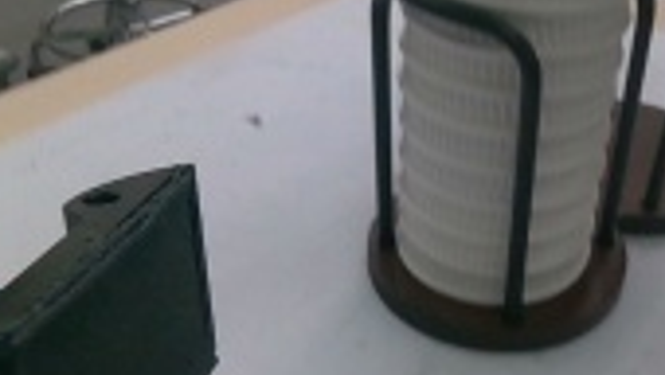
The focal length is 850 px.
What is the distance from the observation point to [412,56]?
288mm

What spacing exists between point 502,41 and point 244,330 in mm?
150

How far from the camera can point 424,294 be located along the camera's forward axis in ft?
1.058

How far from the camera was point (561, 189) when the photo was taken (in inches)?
11.34

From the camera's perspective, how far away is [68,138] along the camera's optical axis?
439 mm

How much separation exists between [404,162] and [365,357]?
73 millimetres

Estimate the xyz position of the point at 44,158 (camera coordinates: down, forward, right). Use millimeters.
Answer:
(-14, 425, -130)

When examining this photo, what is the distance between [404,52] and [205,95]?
203 millimetres

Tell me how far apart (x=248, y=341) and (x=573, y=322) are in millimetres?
121

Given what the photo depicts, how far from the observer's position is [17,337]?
0.069 metres

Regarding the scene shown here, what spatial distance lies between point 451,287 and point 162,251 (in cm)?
23.6

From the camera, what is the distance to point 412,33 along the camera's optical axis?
0.283 m

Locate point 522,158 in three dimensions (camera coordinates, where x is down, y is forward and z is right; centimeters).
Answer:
(-0.9, 26.7, 6.1)

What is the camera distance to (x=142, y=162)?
16.60 inches

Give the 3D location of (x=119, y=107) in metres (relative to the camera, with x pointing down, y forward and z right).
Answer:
(-0.041, 0.463, -0.106)

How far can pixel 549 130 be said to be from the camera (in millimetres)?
272

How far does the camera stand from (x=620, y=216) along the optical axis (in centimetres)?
36.3

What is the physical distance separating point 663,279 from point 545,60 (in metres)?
0.140
